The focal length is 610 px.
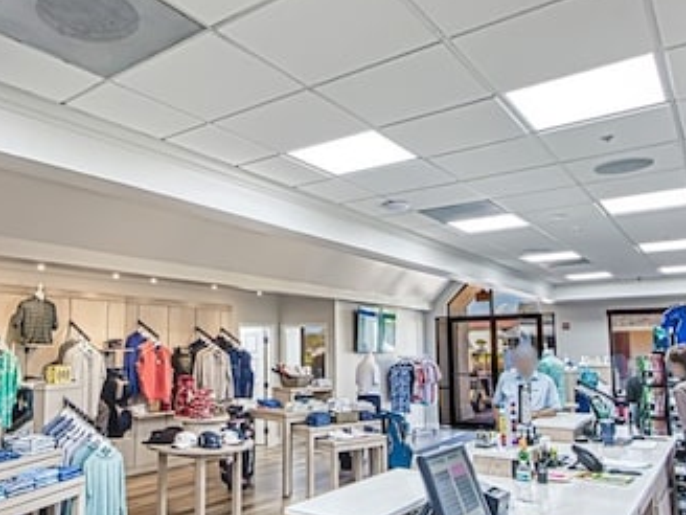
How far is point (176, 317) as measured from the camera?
8751mm

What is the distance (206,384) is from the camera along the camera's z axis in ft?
27.9

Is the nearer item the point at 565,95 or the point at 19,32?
the point at 19,32

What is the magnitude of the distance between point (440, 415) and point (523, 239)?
21.4 feet

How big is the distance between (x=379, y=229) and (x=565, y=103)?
10.8ft

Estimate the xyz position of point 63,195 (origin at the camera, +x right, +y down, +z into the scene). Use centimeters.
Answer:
(-233, -51, 479)

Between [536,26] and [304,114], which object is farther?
[304,114]

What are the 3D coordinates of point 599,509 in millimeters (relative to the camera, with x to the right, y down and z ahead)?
(1095, 1102, 2887)

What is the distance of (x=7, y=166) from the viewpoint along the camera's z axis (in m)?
3.25

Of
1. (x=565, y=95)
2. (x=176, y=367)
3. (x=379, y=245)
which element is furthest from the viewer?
(x=176, y=367)

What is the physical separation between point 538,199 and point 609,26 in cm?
309

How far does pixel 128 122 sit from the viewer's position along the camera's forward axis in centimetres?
350

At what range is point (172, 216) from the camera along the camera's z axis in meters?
5.88

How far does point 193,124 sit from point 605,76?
2.25 metres

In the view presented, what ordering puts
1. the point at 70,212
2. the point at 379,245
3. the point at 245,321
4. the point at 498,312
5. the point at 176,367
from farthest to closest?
the point at 498,312
the point at 245,321
the point at 176,367
the point at 379,245
the point at 70,212

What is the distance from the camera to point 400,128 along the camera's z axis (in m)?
3.91

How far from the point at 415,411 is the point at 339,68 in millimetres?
8305

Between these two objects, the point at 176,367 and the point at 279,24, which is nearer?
the point at 279,24

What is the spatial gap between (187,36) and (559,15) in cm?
157

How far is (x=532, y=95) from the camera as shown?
350cm

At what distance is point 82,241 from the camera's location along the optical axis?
5.59 meters

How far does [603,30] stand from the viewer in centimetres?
283

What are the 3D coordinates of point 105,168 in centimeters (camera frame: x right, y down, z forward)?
(-148, -55, 360)
